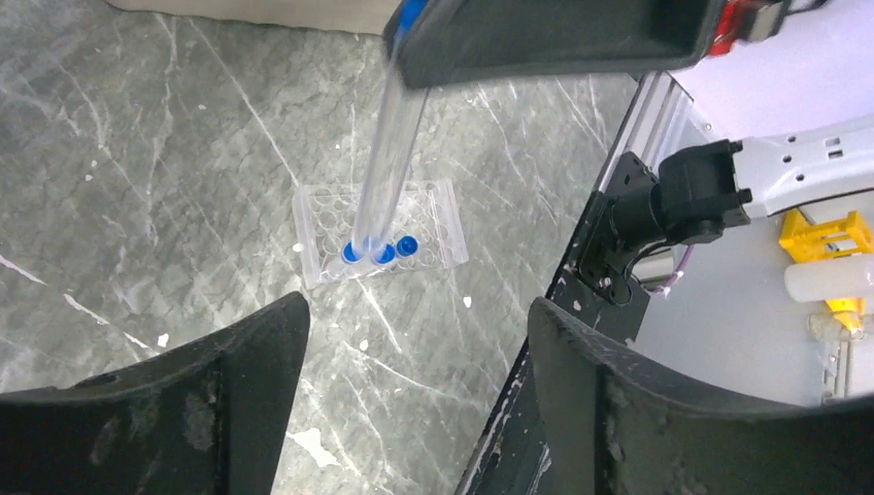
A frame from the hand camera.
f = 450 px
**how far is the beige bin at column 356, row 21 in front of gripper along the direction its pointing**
The beige bin: 32.8 cm.

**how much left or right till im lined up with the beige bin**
My estimate is 6.9 cm left.

